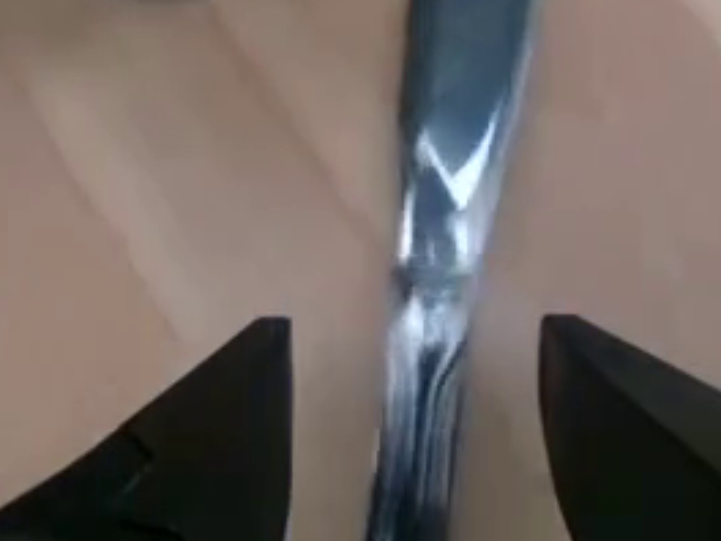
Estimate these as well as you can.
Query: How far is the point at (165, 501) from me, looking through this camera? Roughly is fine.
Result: 6 centimeters.
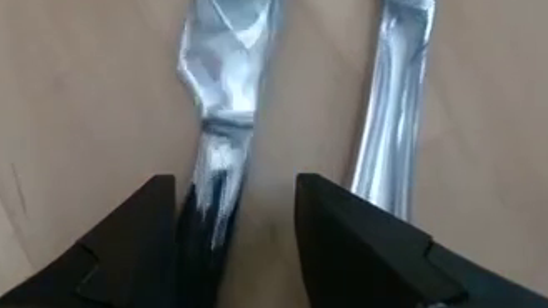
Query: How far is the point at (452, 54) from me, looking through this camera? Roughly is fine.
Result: 13 centimeters.
